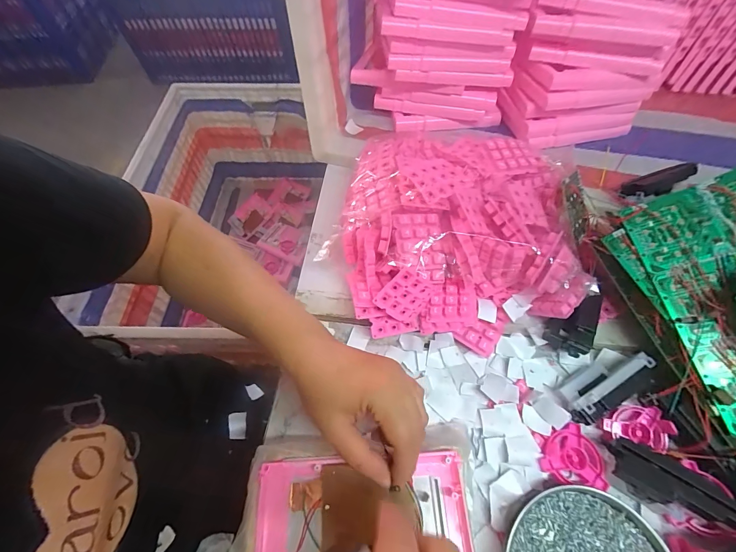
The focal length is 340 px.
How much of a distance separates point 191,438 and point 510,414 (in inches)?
13.31

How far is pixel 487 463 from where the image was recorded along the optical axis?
30.8 cm

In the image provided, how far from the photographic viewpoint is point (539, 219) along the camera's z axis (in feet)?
1.14

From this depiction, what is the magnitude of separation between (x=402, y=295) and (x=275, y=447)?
178 millimetres

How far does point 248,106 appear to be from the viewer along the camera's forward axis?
108.4 cm

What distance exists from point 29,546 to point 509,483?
1.068ft

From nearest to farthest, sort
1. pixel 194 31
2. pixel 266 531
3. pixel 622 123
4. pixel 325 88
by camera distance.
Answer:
pixel 266 531
pixel 325 88
pixel 622 123
pixel 194 31

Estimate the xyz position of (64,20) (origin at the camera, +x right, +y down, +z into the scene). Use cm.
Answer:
(-145.0, -122.0, 160.8)

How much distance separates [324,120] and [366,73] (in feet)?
0.31

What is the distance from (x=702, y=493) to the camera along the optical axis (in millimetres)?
271

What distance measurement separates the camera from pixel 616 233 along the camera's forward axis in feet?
1.15

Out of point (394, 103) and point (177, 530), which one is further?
point (394, 103)

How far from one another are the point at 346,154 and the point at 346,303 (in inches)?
9.12

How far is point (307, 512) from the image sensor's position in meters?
0.27

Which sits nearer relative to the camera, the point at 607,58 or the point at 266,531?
the point at 266,531

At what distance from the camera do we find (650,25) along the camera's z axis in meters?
0.40

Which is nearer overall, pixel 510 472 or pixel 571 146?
pixel 510 472

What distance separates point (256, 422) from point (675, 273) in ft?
1.56

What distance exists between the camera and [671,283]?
0.32 m

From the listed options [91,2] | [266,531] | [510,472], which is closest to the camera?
[266,531]

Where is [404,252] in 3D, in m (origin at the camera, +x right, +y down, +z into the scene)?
(0.038, -0.024, 0.341)

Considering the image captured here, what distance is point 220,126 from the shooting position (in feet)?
3.76

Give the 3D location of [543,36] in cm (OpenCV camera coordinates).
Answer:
(21.5, -29.5, 41.4)
